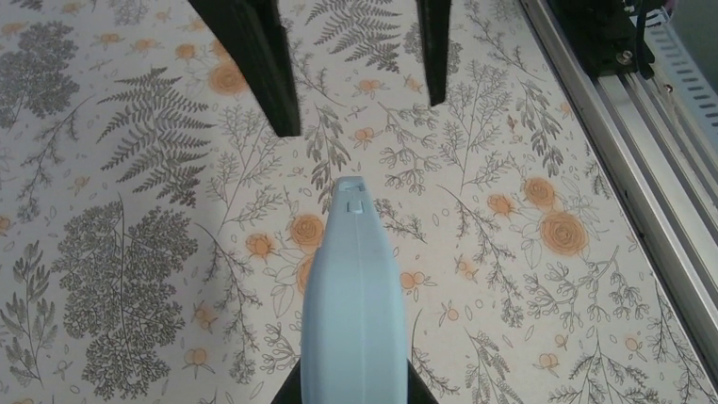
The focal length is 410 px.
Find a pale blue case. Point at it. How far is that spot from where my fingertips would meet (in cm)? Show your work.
Where the fingertips would meet: at (352, 372), depth ≈ 9.5 cm
Pale blue case: at (355, 347), depth ≈ 6.3 cm
Forward = object depth - fingertip depth = 6.3 - 9.5 = -3.2 cm
Right of the fingertips ≈ 0.0 cm
Down from the fingertips ≈ -1.5 cm
Distance = √(forward² + right² + down²) = √((-3.2)² + 0.0² + (-1.5)²) = 3.5 cm
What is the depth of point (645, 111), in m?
0.394
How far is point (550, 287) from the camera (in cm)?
32.1
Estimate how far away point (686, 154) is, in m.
0.372
